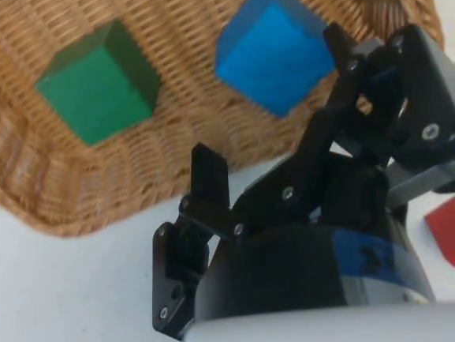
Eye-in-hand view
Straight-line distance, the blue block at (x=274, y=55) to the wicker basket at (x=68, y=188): 18.7 centimeters.
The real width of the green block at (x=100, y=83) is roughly 6.5 centimeters.
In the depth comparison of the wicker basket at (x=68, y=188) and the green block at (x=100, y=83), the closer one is the green block.
